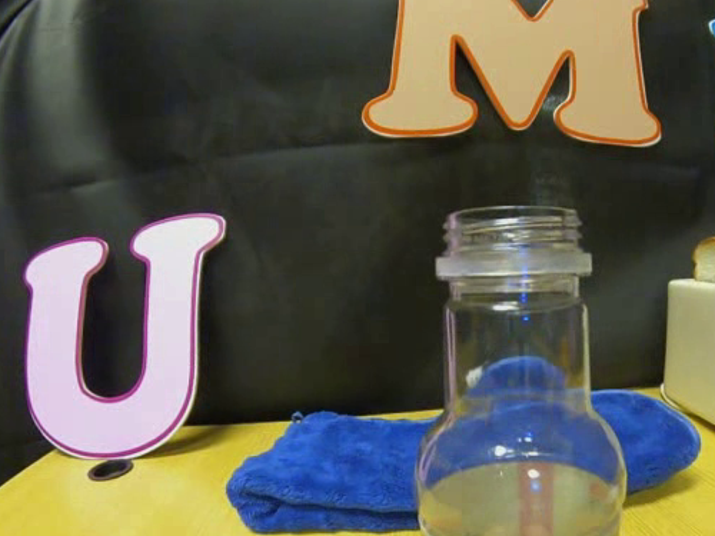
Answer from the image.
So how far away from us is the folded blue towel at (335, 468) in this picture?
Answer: 28 centimeters
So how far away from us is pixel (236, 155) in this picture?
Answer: 47 centimeters
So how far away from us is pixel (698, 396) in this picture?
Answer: 33 centimeters
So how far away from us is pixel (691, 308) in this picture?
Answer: 36 centimeters
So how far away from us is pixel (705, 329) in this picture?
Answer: 33 centimeters
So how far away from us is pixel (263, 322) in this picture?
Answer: 48 centimeters
